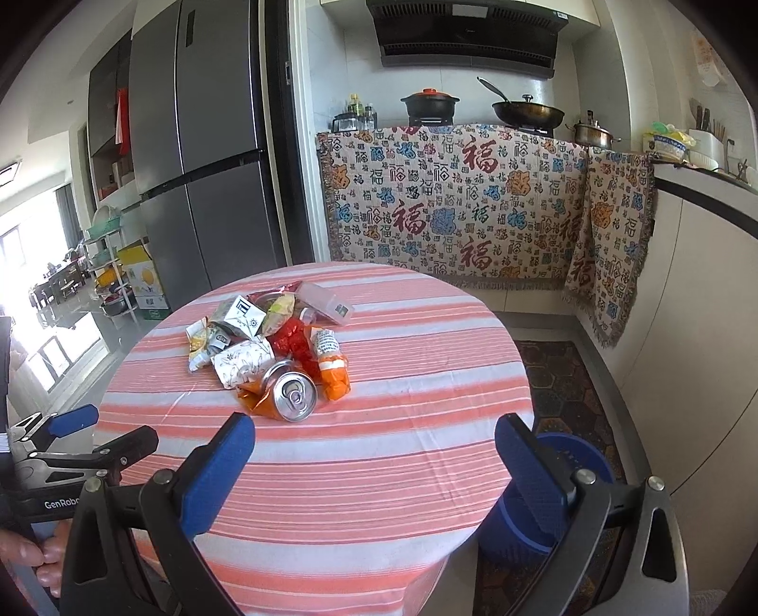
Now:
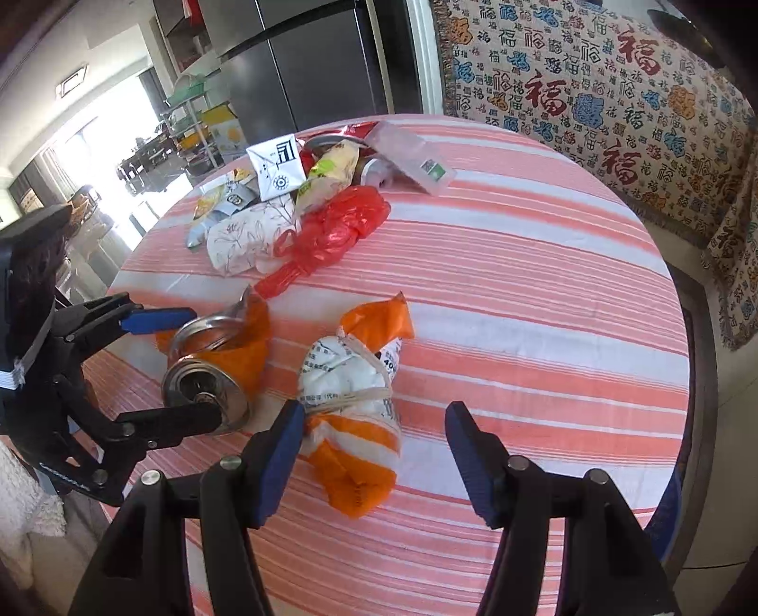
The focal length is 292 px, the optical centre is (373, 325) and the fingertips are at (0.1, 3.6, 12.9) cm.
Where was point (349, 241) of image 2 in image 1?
[303, 355]
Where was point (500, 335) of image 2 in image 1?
[398, 385]
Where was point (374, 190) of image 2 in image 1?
[311, 326]
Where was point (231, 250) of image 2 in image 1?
[232, 371]
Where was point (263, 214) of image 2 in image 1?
[250, 347]
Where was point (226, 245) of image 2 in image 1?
[228, 367]
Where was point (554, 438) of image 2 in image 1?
[441, 418]
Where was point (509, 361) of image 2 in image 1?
[406, 395]
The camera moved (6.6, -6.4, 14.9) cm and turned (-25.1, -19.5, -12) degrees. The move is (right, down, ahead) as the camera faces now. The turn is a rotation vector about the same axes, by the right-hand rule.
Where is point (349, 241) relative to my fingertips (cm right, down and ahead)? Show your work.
Match in image 1: (303, 355)
Lens distortion: small
With the camera's turn undone = (303, 355) rotated by (25.1, 19.5, 12) degrees = (413, 218)
Shift in x = 413 - 349 = 64 px
Pixels from centre = 413 - 373 = 40 px
Depth = (focal length * move right - pixels from centre * move ahead) / shift = (292 * 6.6 - 40 * 14.9) / 64 = (1927.2 - 596) / 64 = 1331.2 / 64 = 20.8 cm
Right of the camera ~ -1.8 cm
Down from the camera ~ -6.2 cm
Offset = (right, down, depth) - fingertips = (-1.8, -6.2, 20.8) - (0.1, 3.6, 12.9) = (-1.9, -9.8, 7.9) cm
Between the fingers? no
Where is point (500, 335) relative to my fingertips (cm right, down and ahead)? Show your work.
Match in image 1: (398, 385)
Lens distortion: small
With the camera's turn undone = (398, 385) rotated by (25.1, 19.5, 12) degrees = (506, 270)
Shift in y = 270 - 335 = -65 px
Pixels from centre = 270 - 325 = -55 px
Depth = (focal length * move down - pixels from centre * move ahead) / shift = (292 * (-6.4) - (-55) * 14.9) / (-65) = (-1868.8 - (-819.5)) / (-65) = -1049.3 / (-65) = 16.1 cm
Right of the camera ~ 7.5 cm
Down from the camera ~ 0.6 cm
Offset = (right, down, depth) - fingertips = (7.5, 0.6, 16.1) - (0.1, 3.6, 12.9) = (7.4, -3.0, 3.2) cm
Between the fingers? no
